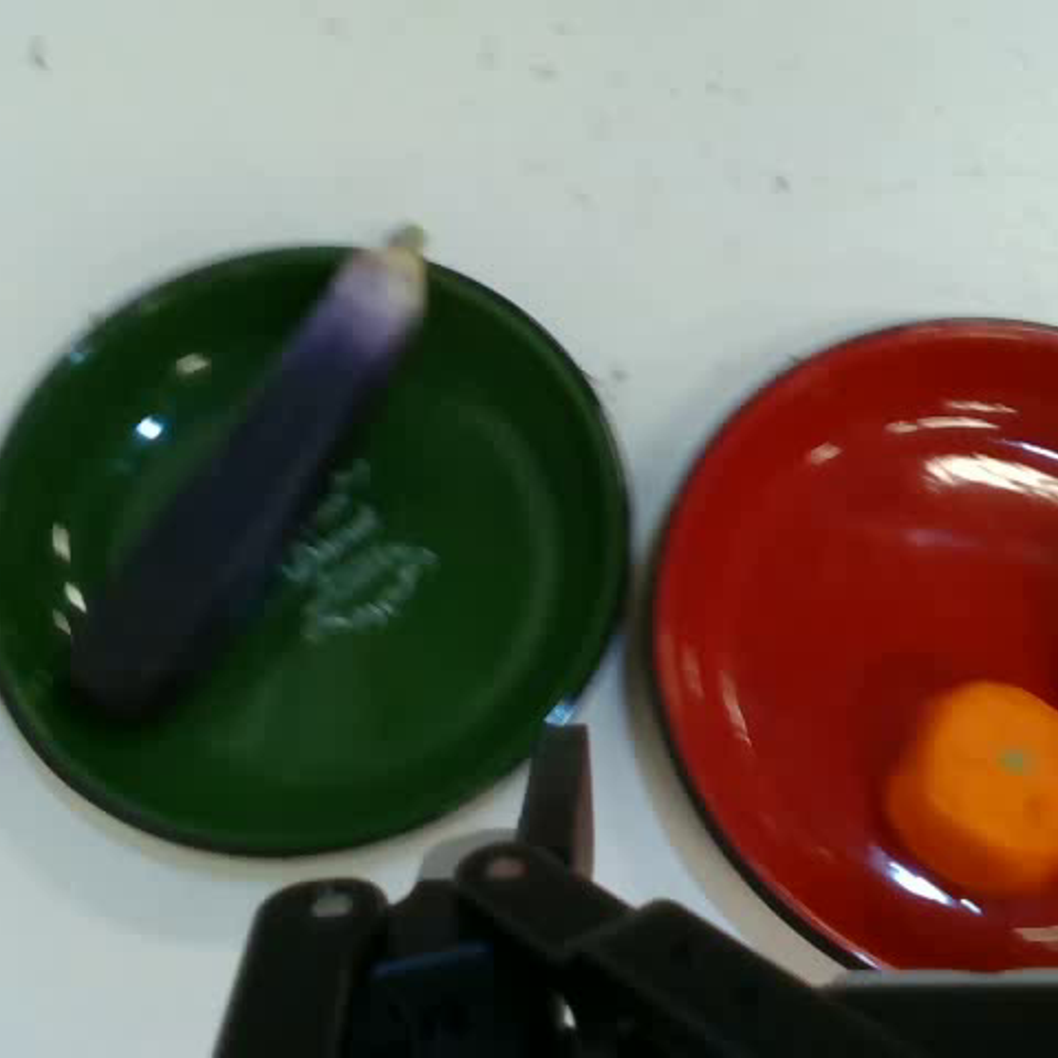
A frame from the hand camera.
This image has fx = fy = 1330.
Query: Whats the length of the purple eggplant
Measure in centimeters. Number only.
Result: 18.6
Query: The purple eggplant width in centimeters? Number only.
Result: 3.4
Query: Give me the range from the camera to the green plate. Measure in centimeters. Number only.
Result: 47.3
